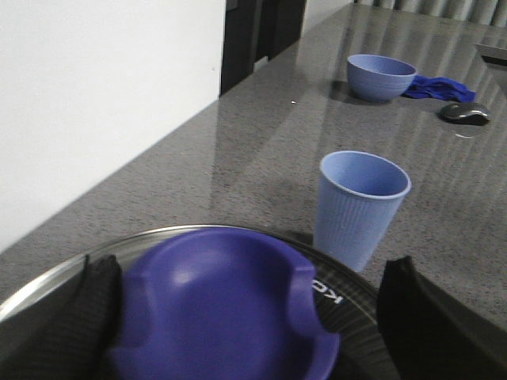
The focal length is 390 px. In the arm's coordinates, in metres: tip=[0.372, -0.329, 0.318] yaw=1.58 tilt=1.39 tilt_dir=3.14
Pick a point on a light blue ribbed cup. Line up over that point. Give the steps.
Light blue ribbed cup: at (358, 210)
Spot straight below the gripper: (250, 301)
Gap right in the image ≈ 0.106 m
Gap up in the image ≈ 0.199 m
Image right, in the arm's axes = (cos(yaw), sin(yaw)) = (cos(1.58), sin(1.58)) = (-0.009, 1.000)
Image up, in the arm's axes = (-sin(yaw), cos(yaw)) = (-1.000, -0.009)
Move = gap right · image right + gap up · image up = 0.106 · (-0.009, 1.000) + 0.199 · (-1.000, -0.009) = (-0.200, 0.104) m
Target = tip + move = (0.372, -0.329) + (-0.200, 0.104) = (0.172, -0.225) m
Distance to move = √((-0.200)² + 0.104²) = 0.225 m
Lined up already (within 0.02 m)? 0.225 ≥ 0.02, so no
